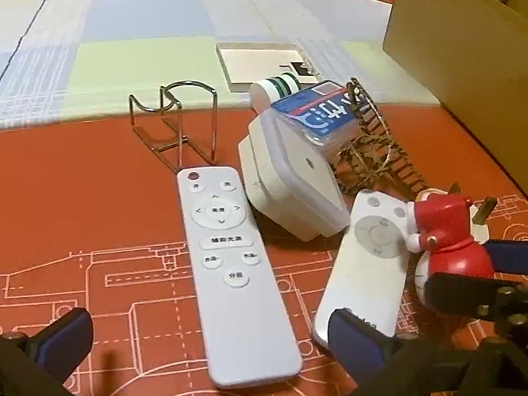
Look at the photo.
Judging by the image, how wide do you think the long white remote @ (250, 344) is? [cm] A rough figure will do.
4 cm.

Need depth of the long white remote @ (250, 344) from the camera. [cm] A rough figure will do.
16 cm.

